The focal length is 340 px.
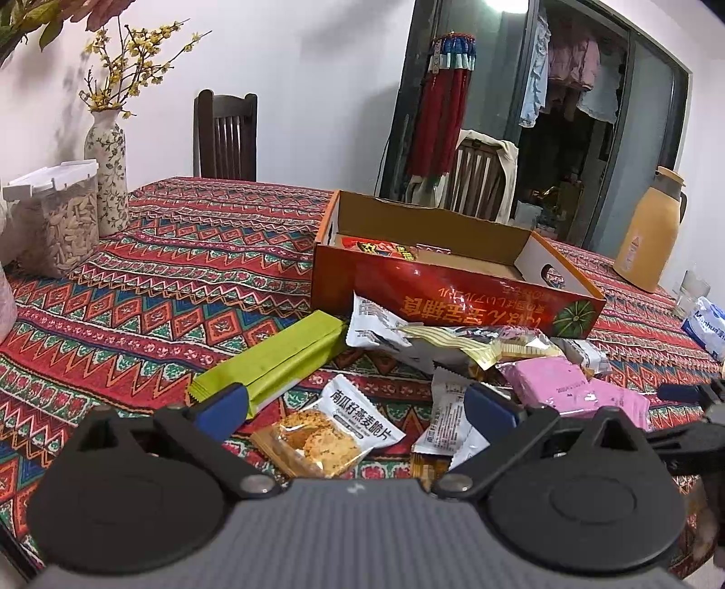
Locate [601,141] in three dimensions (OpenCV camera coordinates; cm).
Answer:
(281.5, -185.4, 282.9)

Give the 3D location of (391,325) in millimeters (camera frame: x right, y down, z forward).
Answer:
(30, 20, 298)

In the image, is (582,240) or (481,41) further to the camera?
(582,240)

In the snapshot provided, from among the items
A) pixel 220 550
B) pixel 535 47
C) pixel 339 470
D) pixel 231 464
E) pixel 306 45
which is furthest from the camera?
pixel 535 47

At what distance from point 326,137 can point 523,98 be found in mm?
1298

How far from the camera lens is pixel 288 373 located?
0.234m

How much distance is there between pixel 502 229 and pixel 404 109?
1.461 m

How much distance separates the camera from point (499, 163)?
5.179 feet

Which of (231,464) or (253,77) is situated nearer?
(231,464)

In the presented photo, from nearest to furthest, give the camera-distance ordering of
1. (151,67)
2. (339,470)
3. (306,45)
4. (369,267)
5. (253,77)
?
(339,470) < (369,267) < (151,67) < (253,77) < (306,45)

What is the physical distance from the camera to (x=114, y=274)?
32.2cm

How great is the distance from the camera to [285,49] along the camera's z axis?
1.252 m

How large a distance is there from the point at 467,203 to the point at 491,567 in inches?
72.34

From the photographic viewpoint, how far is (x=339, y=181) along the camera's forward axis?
195.3 centimetres

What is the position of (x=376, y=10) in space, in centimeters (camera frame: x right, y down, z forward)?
(11.0, -168.2, 141.3)

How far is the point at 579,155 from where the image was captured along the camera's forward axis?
3155 mm

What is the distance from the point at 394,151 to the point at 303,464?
1.906m

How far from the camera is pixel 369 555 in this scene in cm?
4.1

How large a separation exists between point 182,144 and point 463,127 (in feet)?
5.789

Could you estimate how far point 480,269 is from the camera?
49.6 centimetres

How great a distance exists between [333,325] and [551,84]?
11.279 ft

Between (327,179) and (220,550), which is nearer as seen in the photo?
(220,550)

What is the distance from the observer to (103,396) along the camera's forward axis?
7.51 inches
